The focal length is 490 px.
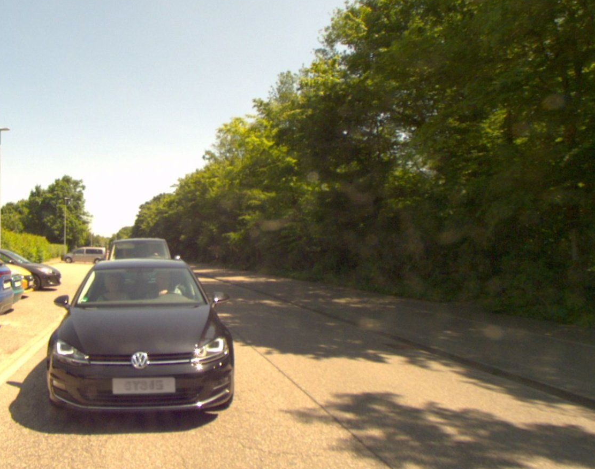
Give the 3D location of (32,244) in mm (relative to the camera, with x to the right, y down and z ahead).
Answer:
(-22140, 821, 36660)

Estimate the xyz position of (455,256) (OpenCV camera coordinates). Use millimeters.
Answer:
(5044, 807, 19594)

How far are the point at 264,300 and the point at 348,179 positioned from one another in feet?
28.0

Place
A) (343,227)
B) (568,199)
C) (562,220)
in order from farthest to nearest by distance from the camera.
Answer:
(343,227)
(562,220)
(568,199)

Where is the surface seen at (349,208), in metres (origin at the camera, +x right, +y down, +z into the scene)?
(2.12, -1.26, 26.15)

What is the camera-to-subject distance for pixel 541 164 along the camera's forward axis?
39.7 ft

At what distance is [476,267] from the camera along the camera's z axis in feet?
57.1

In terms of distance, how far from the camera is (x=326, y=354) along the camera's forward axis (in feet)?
28.0

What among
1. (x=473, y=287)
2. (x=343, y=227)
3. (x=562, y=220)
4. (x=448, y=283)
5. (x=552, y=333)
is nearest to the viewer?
(x=552, y=333)

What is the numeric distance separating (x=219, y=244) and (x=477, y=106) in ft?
149

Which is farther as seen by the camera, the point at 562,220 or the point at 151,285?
the point at 562,220

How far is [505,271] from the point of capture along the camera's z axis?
1633 cm

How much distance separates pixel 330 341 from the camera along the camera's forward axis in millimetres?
10078

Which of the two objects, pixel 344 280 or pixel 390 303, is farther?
pixel 344 280

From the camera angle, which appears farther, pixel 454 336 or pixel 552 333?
pixel 552 333

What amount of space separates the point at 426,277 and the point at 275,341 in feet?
36.7

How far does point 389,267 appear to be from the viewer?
22.0 metres

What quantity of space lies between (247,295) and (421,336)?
9.37 m

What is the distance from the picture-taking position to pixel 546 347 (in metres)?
10.4

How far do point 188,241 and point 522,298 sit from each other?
55.9 meters

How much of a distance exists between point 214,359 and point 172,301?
6.54ft

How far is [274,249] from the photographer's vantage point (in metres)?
32.9

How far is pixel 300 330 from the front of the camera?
11.0 m
